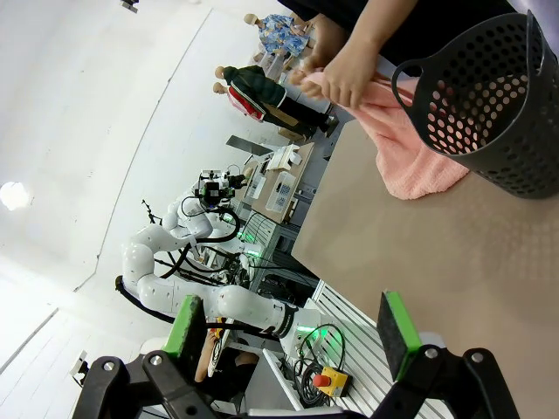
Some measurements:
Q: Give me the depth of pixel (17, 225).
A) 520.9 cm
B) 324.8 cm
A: B
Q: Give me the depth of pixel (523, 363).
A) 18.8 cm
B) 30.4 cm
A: B
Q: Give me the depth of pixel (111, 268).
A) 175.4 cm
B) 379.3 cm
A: B
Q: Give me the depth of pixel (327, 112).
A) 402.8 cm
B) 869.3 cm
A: A
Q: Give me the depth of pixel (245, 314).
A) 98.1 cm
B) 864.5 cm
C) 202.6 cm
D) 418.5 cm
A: A
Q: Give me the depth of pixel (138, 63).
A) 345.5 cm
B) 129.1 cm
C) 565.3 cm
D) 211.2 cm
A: A
